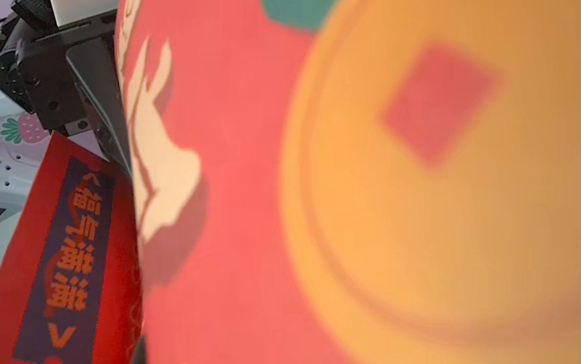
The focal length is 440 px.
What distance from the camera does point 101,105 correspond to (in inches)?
7.51

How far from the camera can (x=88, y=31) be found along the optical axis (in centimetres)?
20.3

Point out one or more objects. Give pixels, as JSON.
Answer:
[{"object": "bag", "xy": [433, 201]}]

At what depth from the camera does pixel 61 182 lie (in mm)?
161

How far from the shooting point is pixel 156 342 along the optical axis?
8.3 centimetres

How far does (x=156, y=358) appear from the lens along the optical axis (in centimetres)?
8.2
